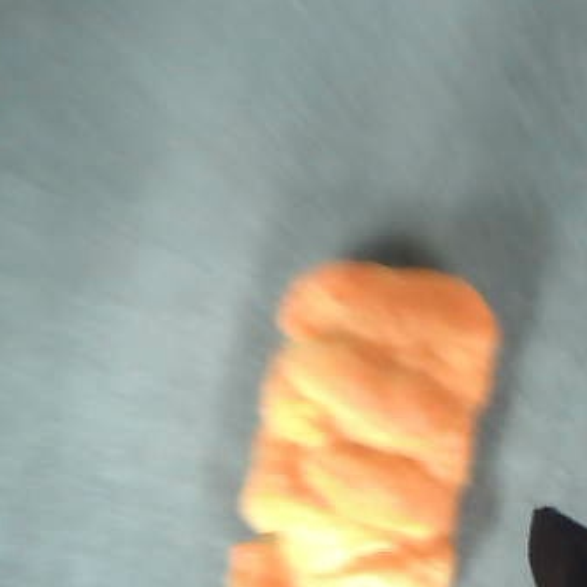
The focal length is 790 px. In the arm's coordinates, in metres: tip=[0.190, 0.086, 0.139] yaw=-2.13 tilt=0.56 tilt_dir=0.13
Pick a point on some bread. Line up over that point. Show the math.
Bread: pixel (368, 461)
Going straight down, the gripper lands at: (364, 476)
Offset right in the picture ≈ 0.001 m
Offset up in the picture ≈ 0.004 m
Picture right, in the arm's axes = (cos(yaw), sin(yaw)) = (cos(-2.13), sin(-2.13)) = (-0.531, -0.848)
Picture up, in the arm's axes = (-sin(yaw), cos(yaw)) = (0.848, -0.531)
Move = offset right · picture right + offset up · picture up = 0.001 · (-0.531, -0.848) + 0.004 · (0.848, -0.531) = (0.003, -0.003) m
Target = tip + move = (0.190, 0.086) + (0.003, -0.003) = (0.193, 0.083) m
Distance to move = √(0.003² + (-0.003)²) = 0.004 m
Lined up before moving (within 0.02 m)? 0.004 < 0.02, so yes
